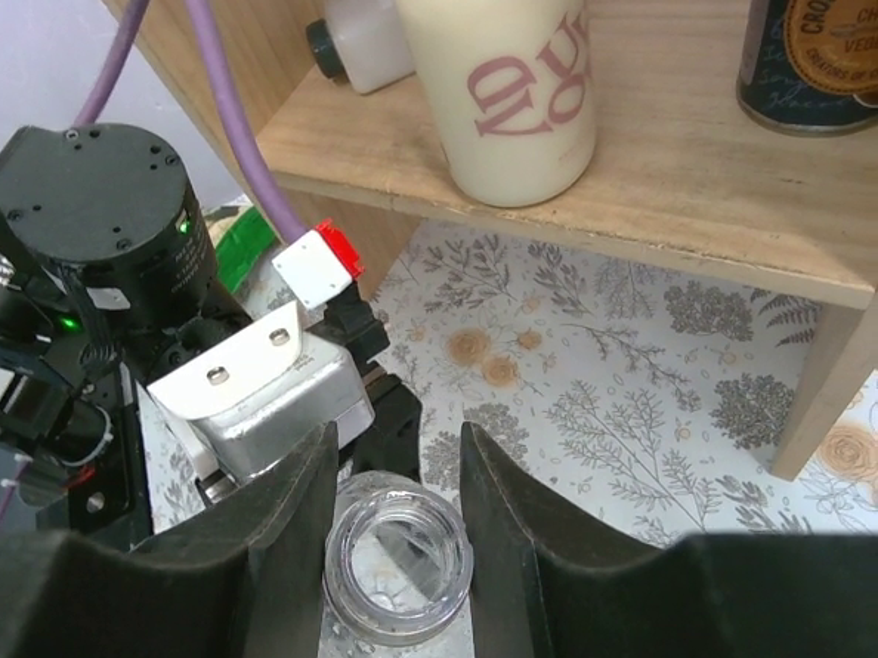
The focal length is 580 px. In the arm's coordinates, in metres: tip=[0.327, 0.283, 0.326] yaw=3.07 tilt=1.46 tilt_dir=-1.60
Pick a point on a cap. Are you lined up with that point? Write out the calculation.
Cap: at (318, 33)
Going straight down, the gripper lands at: (544, 624)
Offset right in the picture ≈ -0.075 m
Offset up in the picture ≈ 0.321 m
Picture right, in the arm's axes = (cos(yaw), sin(yaw)) = (cos(3.07), sin(3.07)) = (-0.997, 0.072)
Picture up, in the arm's axes = (-sin(yaw), cos(yaw)) = (-0.072, -0.997)
Move = offset right × picture right + offset up × picture up = -0.075 × (-0.997, 0.072) + 0.321 × (-0.072, -0.997) = (0.052, -0.325) m
Target = tip + move = (0.327, 0.283) + (0.052, -0.325) = (0.379, -0.042) m
Distance to move = √(0.052² + (-0.325)²) = 0.329 m
Lined up (within 0.02 m)? 0.329 ≥ 0.02, so no
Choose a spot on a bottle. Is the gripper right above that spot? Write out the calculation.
Bottle: at (501, 65)
Going straight down, the gripper lands at: (544, 624)
Offset right in the picture ≈ 0.039 m (as if seen from straight overhead; perspective puts the point's pixel left of the landing spot)
Offset up in the picture ≈ 0.158 m
Picture right, in the arm's axes = (cos(yaw), sin(yaw)) = (cos(3.07), sin(3.07)) = (-0.997, 0.072)
Picture up, in the arm's axes = (-sin(yaw), cos(yaw)) = (-0.072, -0.997)
Move = offset right × picture right + offset up × picture up = 0.039 × (-0.997, 0.072) + 0.158 × (-0.072, -0.997) = (-0.050, -0.155) m
Target = tip + move = (0.327, 0.283) + (-0.050, -0.155) = (0.277, 0.128) m
Distance to move = √((-0.050)² + (-0.155)²) = 0.163 m
Lined up (within 0.02 m)? 0.163 ≥ 0.02, so no
